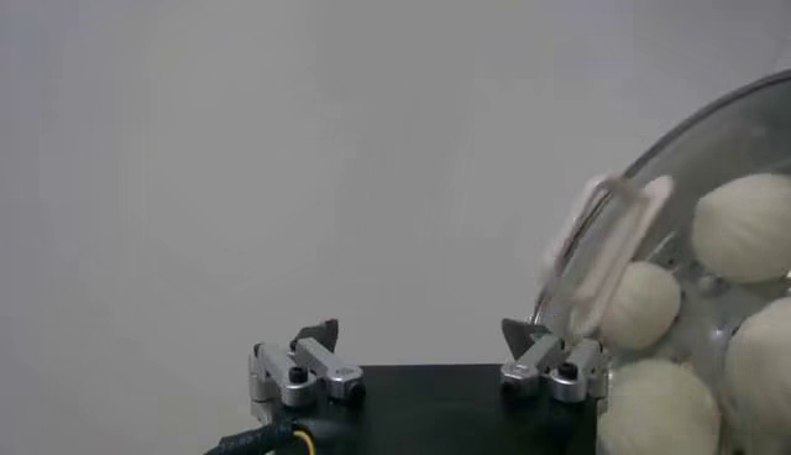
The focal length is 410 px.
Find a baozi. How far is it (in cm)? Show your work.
Position in the image: (747, 221)
Edges: (740, 178), (740, 282)
Apparent size = 282 - 178 = 104 px
True size ≈ 7.1 cm
Distance = focal length × true size / apparent size = 410 × 7.1 / 104 = 28.0 cm
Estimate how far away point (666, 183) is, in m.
0.338
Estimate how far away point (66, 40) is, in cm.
58.5
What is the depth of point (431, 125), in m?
0.611
